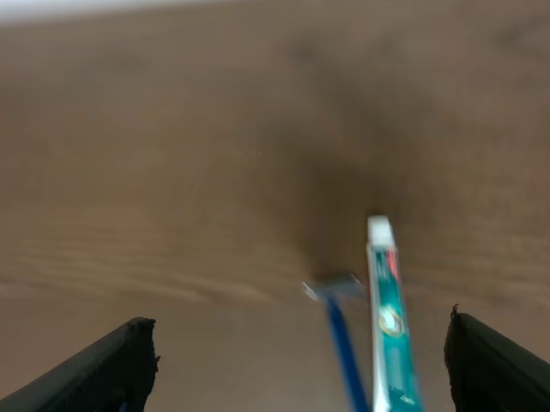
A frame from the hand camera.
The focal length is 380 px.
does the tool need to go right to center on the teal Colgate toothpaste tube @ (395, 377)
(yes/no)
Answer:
Yes.
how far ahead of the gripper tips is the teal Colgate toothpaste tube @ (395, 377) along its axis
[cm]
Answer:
11.1 centimetres.
